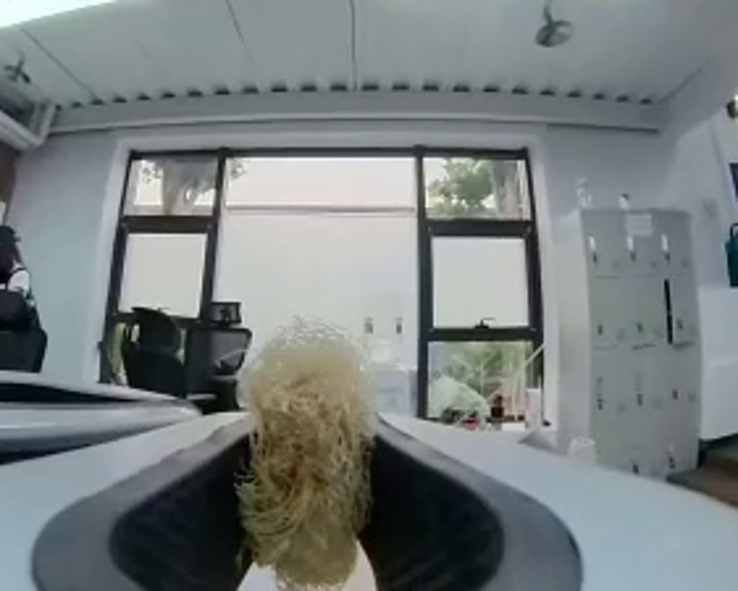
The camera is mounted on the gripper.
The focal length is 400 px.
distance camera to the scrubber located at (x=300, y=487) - 0.09 metres.
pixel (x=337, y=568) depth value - 0.10 metres.
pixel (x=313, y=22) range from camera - 1.99 metres.
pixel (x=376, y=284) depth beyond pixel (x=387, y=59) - 0.70 metres.
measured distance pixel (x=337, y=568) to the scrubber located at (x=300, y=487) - 0.03 metres.
